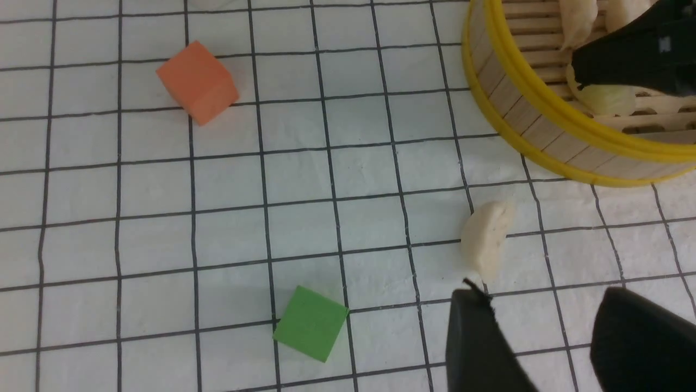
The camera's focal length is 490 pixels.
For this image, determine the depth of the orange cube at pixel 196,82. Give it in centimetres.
Roughly 33.1 cm.

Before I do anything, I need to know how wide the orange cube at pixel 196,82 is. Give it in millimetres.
Roughly 40 mm.

